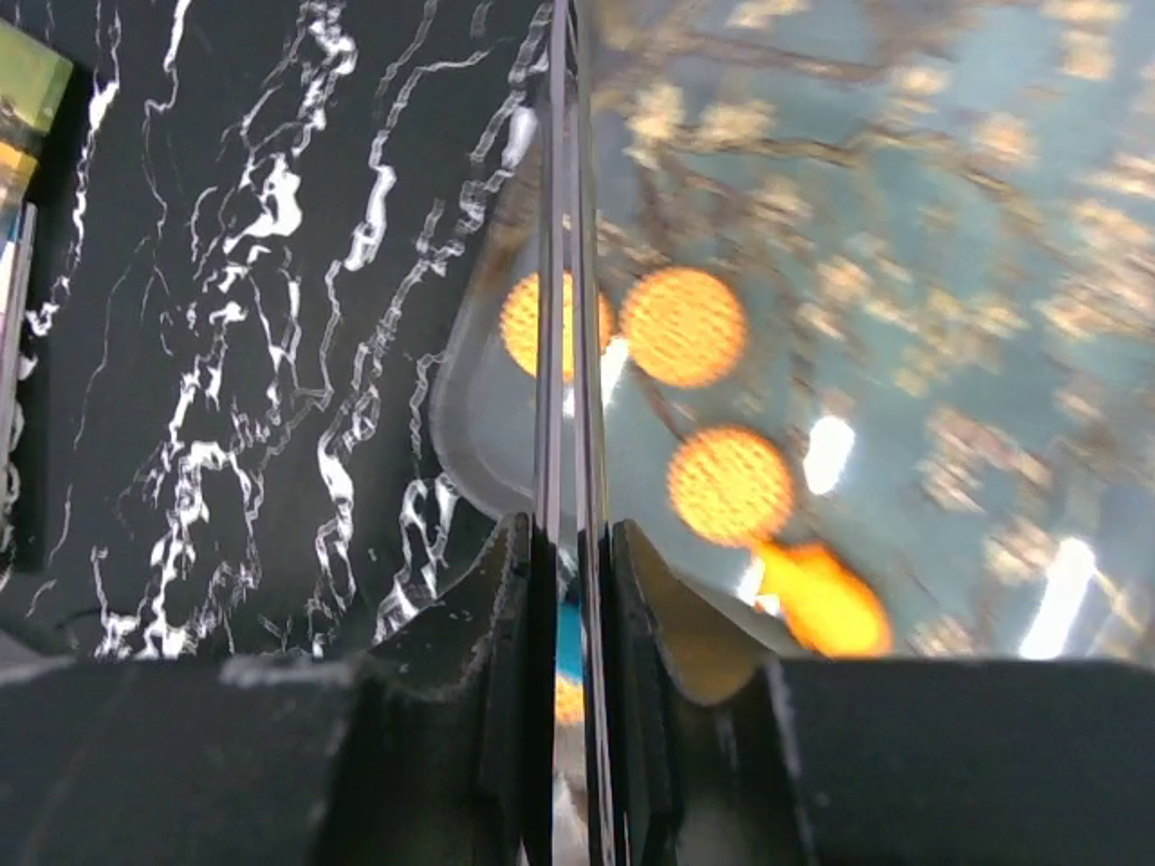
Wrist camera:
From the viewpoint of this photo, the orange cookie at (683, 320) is 288 mm away.
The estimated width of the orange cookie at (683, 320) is 50 mm.
